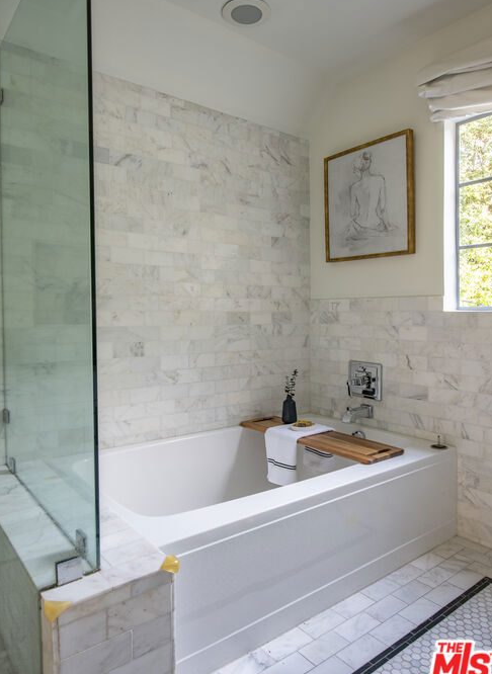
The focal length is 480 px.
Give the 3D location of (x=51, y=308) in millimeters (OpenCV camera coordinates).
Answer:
(-619, -92, 1512)

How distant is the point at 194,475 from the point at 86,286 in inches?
74.0

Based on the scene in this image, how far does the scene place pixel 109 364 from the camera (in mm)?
2646

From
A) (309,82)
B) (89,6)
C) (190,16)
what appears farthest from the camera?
(309,82)

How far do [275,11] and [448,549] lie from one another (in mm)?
3042

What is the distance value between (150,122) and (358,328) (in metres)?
1.84

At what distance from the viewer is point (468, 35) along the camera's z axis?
254 cm

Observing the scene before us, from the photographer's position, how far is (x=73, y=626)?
1302mm

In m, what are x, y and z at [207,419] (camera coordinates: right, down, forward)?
(-0.25, 0.53, 3.07)

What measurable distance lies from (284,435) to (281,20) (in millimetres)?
2343

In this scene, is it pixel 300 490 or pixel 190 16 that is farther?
pixel 190 16

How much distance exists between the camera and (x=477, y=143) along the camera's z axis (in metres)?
2.67

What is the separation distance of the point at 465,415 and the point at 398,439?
411 millimetres

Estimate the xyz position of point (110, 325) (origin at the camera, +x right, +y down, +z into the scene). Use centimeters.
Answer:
(-75, -7, 265)

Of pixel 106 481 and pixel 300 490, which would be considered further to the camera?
pixel 106 481

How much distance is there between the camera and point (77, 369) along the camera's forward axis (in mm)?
1393

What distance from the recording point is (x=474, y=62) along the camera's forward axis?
95.1 inches

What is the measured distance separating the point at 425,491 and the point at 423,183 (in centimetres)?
176

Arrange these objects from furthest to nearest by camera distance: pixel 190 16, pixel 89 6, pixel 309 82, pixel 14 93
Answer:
pixel 309 82
pixel 190 16
pixel 14 93
pixel 89 6

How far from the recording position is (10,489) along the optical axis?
6.53 ft

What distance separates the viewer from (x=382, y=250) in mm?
3047

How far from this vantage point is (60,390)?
1.49 m

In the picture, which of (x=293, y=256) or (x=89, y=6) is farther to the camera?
(x=293, y=256)
